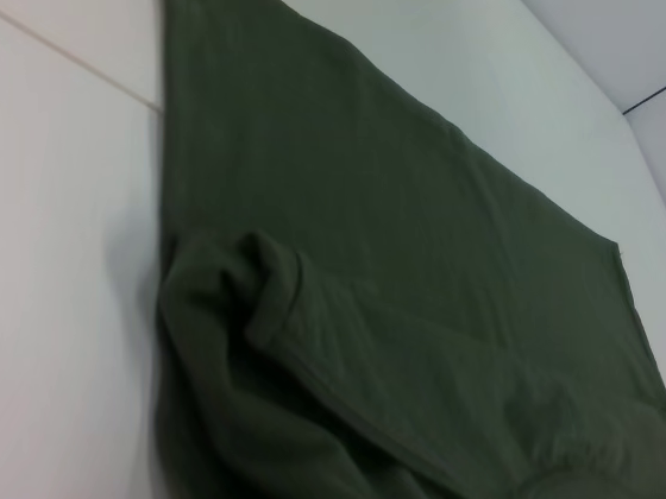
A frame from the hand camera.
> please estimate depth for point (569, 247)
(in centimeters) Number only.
60.4
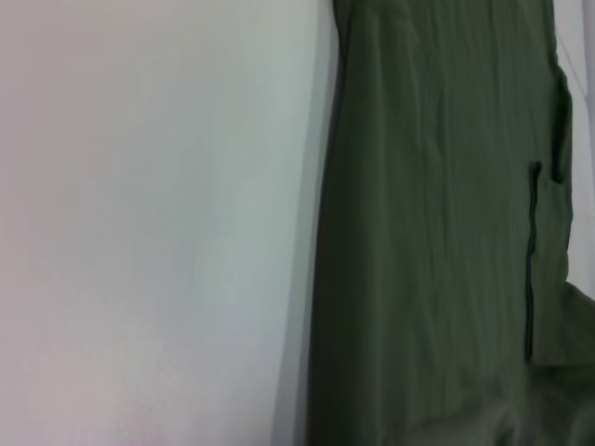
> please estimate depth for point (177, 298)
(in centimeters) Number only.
14.6
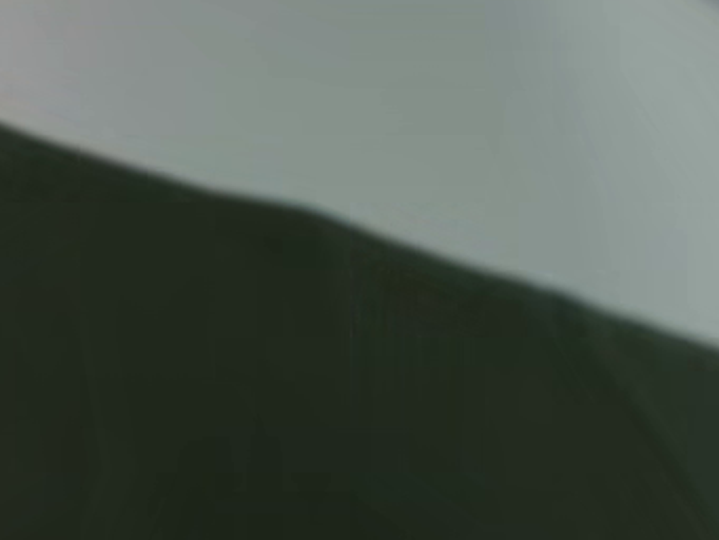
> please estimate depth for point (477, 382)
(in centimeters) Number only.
42.5
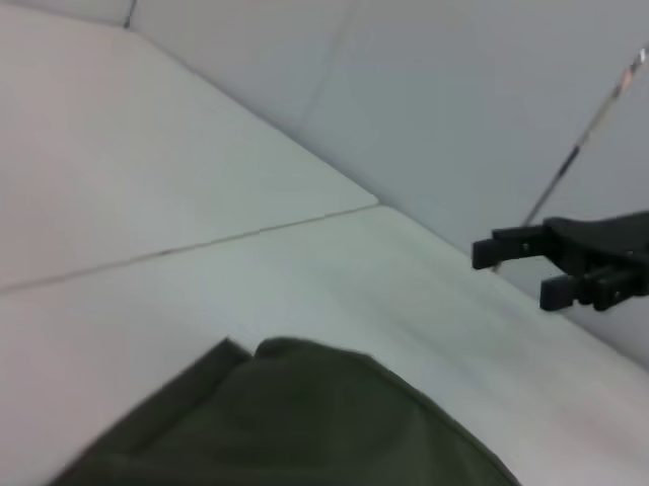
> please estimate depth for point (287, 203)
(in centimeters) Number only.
74.6
